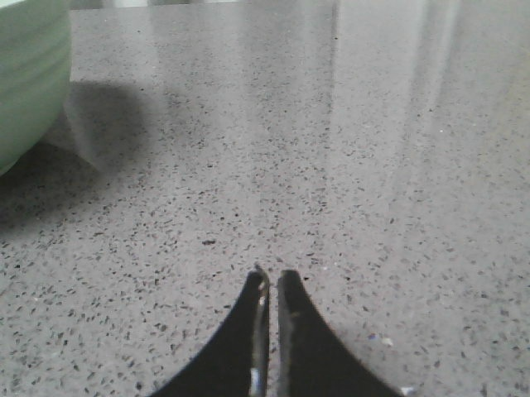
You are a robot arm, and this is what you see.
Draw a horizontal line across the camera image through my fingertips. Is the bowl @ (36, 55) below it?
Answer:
no
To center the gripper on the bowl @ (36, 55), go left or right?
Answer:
left
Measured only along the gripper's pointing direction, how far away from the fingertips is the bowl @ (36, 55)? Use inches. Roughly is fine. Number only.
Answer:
4
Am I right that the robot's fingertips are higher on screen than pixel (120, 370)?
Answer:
yes
